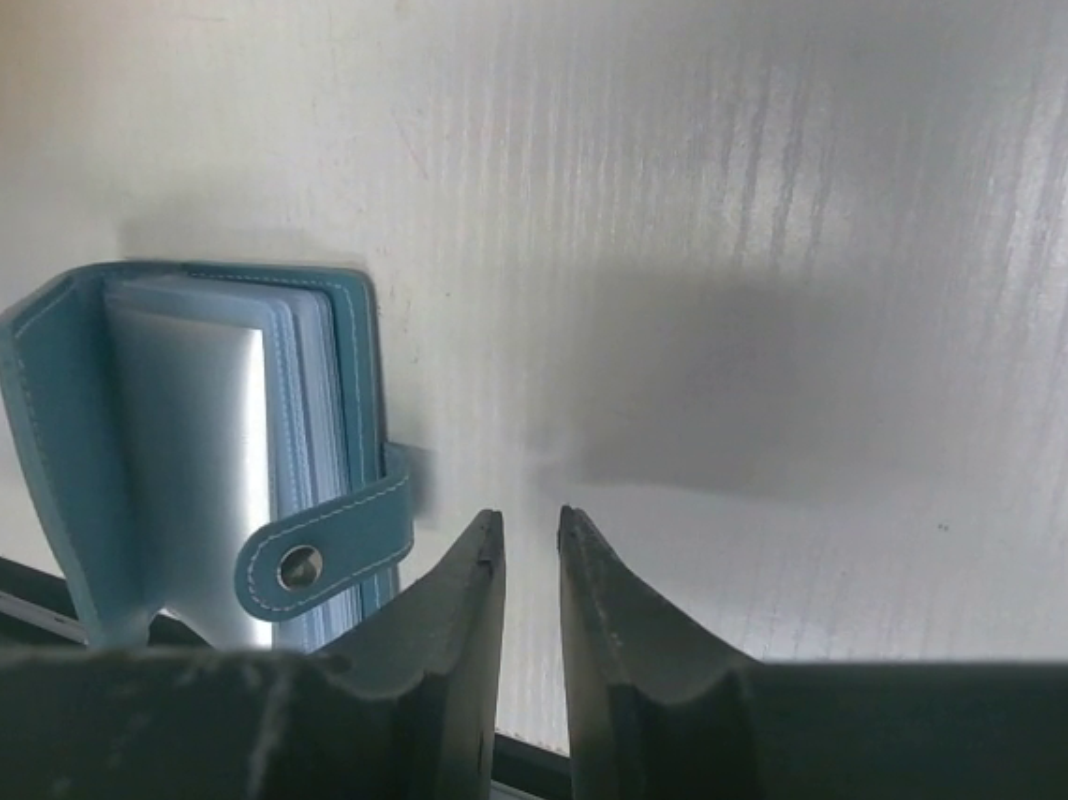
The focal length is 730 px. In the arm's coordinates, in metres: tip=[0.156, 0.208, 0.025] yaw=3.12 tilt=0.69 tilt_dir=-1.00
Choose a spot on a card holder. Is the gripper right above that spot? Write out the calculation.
Card holder: at (68, 448)
Spot straight below the gripper: (563, 494)
Offset right in the image ≈ -0.108 m
Offset up in the image ≈ 0.008 m
Image right, in the arm's axes = (cos(yaw), sin(yaw)) = (cos(3.12), sin(3.12)) = (-1.000, 0.022)
Image up, in the arm's axes = (-sin(yaw), cos(yaw)) = (-0.022, -1.000)
Move = offset right × image right + offset up × image up = -0.108 × (-1.000, 0.022) + 0.008 × (-0.022, -1.000) = (0.108, -0.010) m
New position = tip + move = (0.156, 0.208) + (0.108, -0.010) = (0.264, 0.198) m
Distance to move = √(0.108² + (-0.010)²) = 0.108 m
Lined up (within 0.02 m)? 0.108 ≥ 0.02, so no
